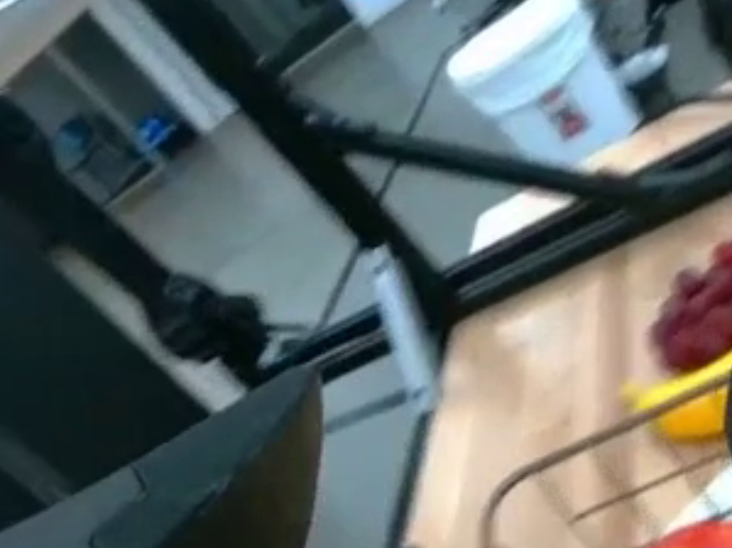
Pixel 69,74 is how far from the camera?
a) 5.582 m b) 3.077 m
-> a)
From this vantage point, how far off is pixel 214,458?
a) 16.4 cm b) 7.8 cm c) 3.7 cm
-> b)
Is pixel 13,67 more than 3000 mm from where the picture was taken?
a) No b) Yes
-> b)
